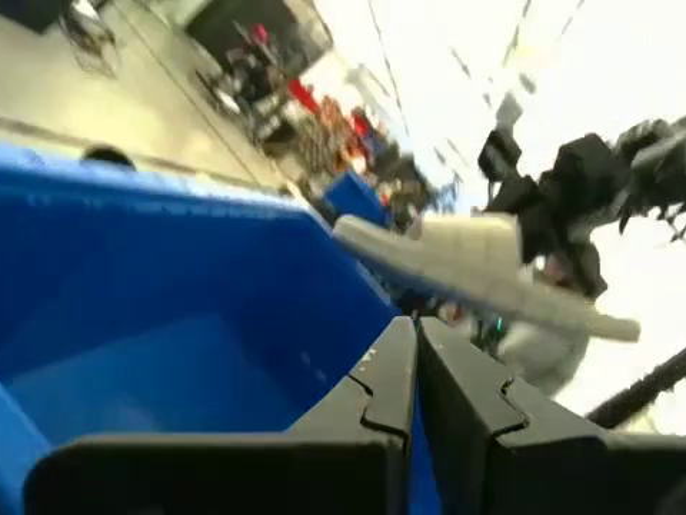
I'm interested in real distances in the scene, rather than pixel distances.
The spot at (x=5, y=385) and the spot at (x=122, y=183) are 7.6 inches apart.
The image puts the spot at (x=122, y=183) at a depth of 10.9 inches.
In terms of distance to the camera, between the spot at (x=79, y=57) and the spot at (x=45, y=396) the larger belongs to the spot at (x=79, y=57).
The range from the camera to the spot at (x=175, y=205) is 13.3 inches.
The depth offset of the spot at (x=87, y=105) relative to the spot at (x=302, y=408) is 97.6 inches.
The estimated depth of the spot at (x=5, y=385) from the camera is 13.9 inches.
